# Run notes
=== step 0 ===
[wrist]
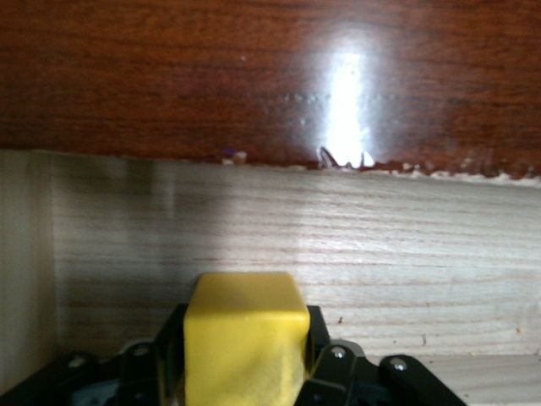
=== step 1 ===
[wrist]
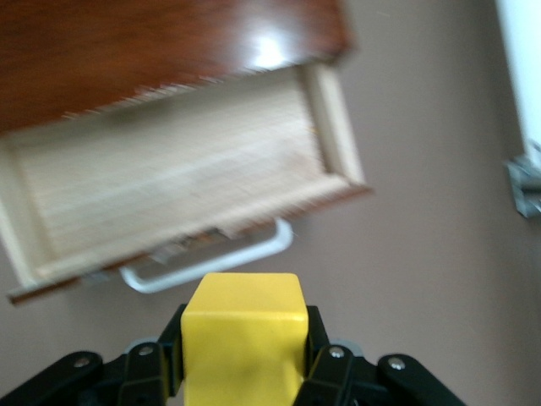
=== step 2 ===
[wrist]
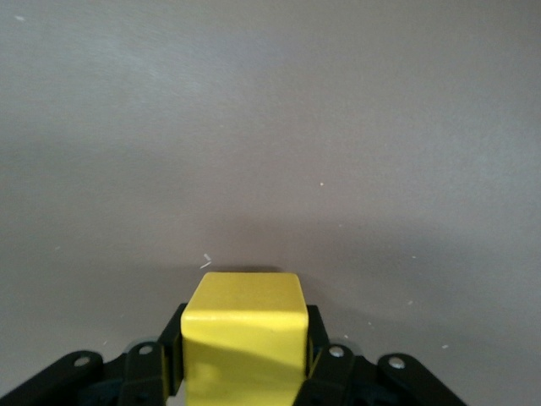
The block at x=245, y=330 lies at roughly thirteen centimetres from the camera.
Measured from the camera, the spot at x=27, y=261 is eighteen centimetres away.
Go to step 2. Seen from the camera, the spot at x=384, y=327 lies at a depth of nineteen centimetres.
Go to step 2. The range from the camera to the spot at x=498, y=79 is seventeen centimetres.
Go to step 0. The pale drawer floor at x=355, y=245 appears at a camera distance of eighteen centimetres.
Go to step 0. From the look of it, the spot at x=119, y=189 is sixteen centimetres from the camera.
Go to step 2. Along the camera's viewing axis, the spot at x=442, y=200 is eighteen centimetres out.
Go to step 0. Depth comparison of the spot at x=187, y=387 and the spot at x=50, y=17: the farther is the spot at x=187, y=387.
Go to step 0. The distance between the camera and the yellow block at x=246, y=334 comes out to thirteen centimetres.
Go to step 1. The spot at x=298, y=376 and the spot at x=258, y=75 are thirty centimetres apart.
